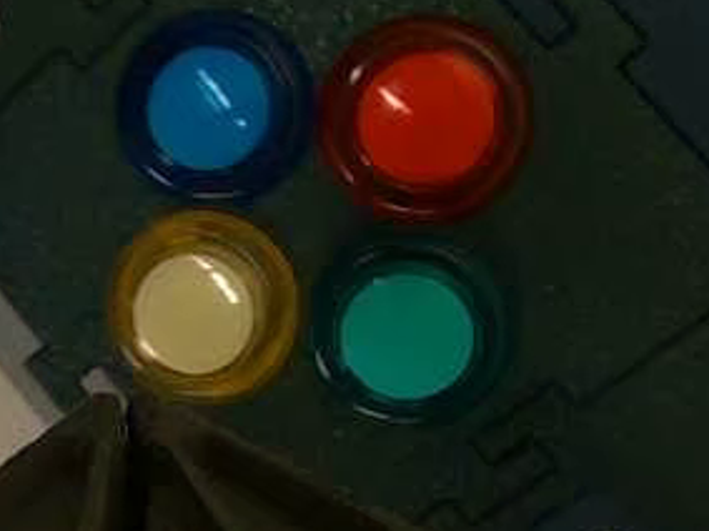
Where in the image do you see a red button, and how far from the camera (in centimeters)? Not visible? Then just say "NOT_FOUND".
(424, 116), 17cm
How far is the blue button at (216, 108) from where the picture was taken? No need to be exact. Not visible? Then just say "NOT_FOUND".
17cm
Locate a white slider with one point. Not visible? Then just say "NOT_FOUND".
NOT_FOUND
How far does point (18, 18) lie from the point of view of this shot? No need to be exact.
18cm
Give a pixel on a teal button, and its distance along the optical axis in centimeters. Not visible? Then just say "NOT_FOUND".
(402, 334), 17cm
